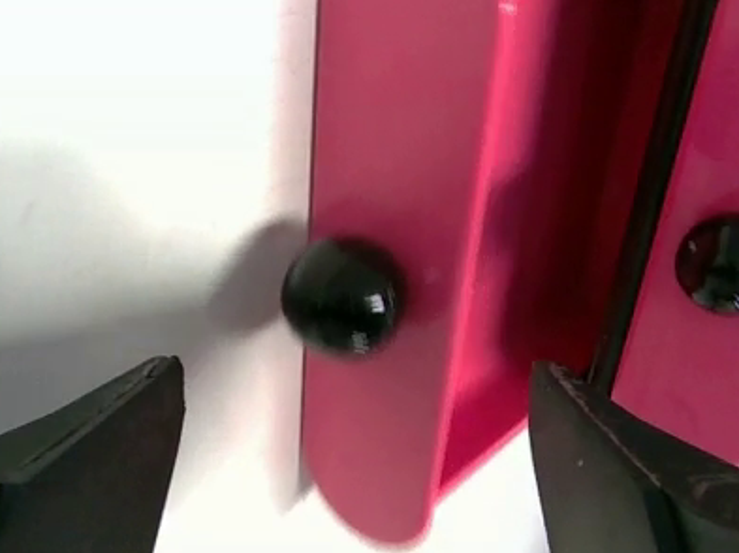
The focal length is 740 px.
Along the gripper's pointing direction, would the black knob near (345, 286) lie beyond a 4.4 cm advance? No
